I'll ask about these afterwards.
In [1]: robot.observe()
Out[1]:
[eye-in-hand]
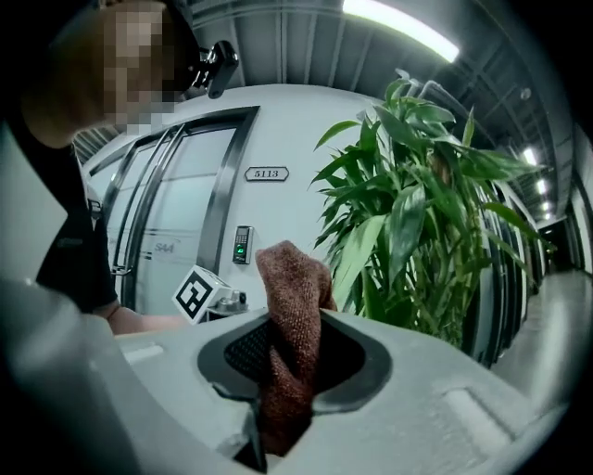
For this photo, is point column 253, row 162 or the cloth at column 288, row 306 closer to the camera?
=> The cloth at column 288, row 306.
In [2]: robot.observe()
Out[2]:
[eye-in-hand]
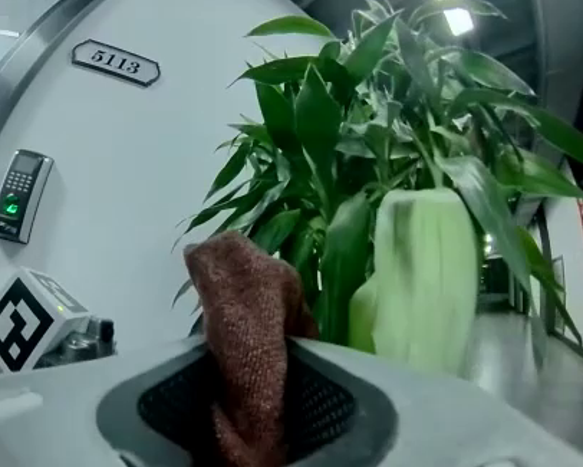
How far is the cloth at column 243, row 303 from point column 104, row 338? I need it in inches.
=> 6.1 inches.
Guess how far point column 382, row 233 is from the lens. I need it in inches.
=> 4.7 inches.
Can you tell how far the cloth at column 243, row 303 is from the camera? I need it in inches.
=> 3.2 inches.
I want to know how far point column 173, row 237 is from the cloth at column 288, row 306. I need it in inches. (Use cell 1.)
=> 40.0 inches.
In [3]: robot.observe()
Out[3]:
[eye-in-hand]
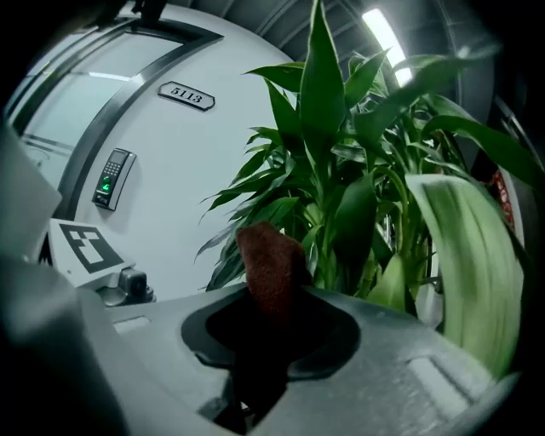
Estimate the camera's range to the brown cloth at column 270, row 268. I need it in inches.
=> 3.4 inches.
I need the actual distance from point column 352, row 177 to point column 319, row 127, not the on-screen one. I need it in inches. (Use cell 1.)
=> 34.7 inches.
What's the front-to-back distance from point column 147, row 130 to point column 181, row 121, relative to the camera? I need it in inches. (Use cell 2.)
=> 2.7 inches.
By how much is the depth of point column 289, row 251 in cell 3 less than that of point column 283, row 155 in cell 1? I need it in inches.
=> 28.7 inches.
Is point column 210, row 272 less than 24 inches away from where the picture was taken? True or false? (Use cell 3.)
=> True.
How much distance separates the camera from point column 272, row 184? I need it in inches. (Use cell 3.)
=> 8.1 inches.
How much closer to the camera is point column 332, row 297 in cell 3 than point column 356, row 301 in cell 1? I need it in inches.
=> 7.5 inches.
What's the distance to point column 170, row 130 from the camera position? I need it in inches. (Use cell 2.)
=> 18.8 inches.
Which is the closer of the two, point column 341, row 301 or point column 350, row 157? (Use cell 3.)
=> Point column 341, row 301.
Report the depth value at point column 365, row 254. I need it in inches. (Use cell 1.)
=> 6.6 inches.
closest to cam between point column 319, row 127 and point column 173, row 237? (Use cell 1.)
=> Point column 173, row 237.
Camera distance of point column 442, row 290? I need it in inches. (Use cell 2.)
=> 3.6 inches.
